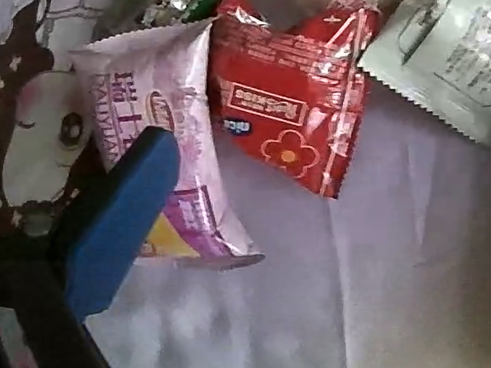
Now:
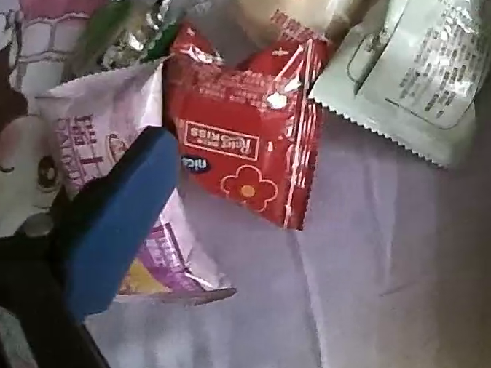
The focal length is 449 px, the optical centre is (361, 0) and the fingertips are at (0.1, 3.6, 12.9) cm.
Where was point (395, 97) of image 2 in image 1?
[442, 72]
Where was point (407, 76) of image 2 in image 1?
[455, 51]
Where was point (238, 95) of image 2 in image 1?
[288, 58]
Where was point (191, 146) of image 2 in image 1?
[235, 108]
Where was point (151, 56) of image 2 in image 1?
[194, 16]
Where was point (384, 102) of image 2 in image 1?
[430, 76]
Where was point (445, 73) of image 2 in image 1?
out of view
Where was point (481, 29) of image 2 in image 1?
out of view
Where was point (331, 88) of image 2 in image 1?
[380, 58]
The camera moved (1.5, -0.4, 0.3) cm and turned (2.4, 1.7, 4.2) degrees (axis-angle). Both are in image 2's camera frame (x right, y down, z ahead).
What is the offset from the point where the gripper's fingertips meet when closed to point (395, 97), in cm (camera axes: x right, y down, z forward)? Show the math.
Match in image 1: (442, 72)
Lens distortion: small
Corrected for the turn = (442, 72) rotated by (-2.4, -1.7, -4.2) degrees = (435, 85)
Parallax in x = 435 - 395 = 40 px
Pixels from centre = 435 - 361 = 74 px
Depth = (focal length * move right - pixels from centre * move ahead) / parallax = (449 * 1.5 - 74 * 0.3) / 40 = (673.5 - 22.2) / 40 = 651.3 / 40 = 16.3 cm
Right of the camera = (x - centre x) * depth / focal length = (395 - 361) * 16.3 / 449 = 1.2 cm
Down from the camera = (y - centre y) * depth / focal length = (97 - 0) * 16.3 / 449 = 3.5 cm
Offset = (right, down, depth) - fingertips = (1.2, 3.5, 16.3) - (0.1, 3.6, 12.9) = (1.1, -0.1, 3.4) cm
Would the fingertips close on that exact spot? no
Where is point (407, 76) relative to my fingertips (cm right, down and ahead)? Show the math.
Match in image 1: (455, 51)
Lens distortion: small
Corrected for the turn = (455, 51) rotated by (-2.4, -1.7, -4.2) degrees = (446, 63)
Parallax in x = 446 - 407 = 39 px
Pixels from centre = 446 - 361 = 85 px
Depth = (focal length * move right - pixels from centre * move ahead) / parallax = (449 * 1.5 - 85 * 0.3) / 39 = (673.5 - 25.5) / 39 = 648 / 39 = 16.6 cm
Right of the camera = (x - centre x) * depth / focal length = (407 - 361) * 16.6 / 449 = 1.7 cm
Down from the camera = (y - centre y) * depth / focal length = (76 - 0) * 16.6 / 449 = 2.8 cm
Offset = (right, down, depth) - fingertips = (1.7, 2.8, 16.6) - (0.1, 3.6, 12.9) = (1.6, -0.8, 3.7) cm
Would the fingertips close on that exact spot? no
